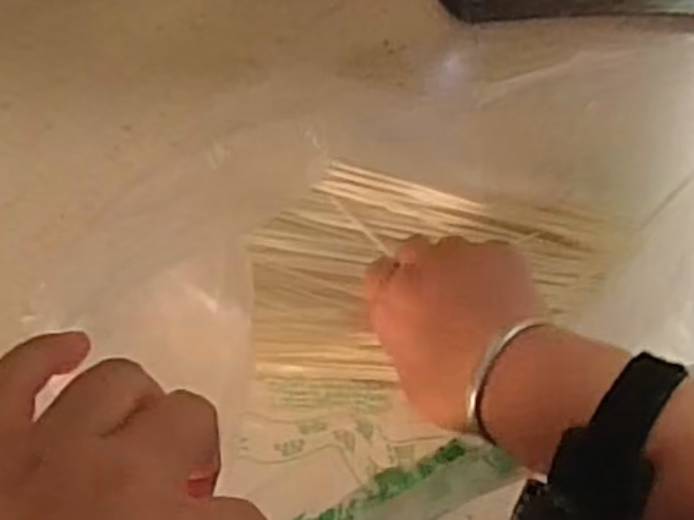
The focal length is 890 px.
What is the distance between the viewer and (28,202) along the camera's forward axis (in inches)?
19.33

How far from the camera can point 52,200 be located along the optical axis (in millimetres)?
493

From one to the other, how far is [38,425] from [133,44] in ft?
1.081

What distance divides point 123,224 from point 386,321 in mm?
171

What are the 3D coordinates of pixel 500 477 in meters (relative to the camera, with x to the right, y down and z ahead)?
(0.063, 0.090, 0.354)

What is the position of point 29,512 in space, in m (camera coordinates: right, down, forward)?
(-0.076, 0.060, 0.207)

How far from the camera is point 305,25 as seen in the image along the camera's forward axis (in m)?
0.528

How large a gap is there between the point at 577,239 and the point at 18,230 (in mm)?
302

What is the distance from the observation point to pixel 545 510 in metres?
0.365

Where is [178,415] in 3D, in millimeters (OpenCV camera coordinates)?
(-47, 44, 247)

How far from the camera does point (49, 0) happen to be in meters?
0.516

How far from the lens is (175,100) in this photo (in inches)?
20.10

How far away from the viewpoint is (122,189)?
49.8 centimetres

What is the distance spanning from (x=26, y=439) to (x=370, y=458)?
0.225 meters

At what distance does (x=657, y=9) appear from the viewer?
1.761ft

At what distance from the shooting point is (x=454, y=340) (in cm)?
39.1
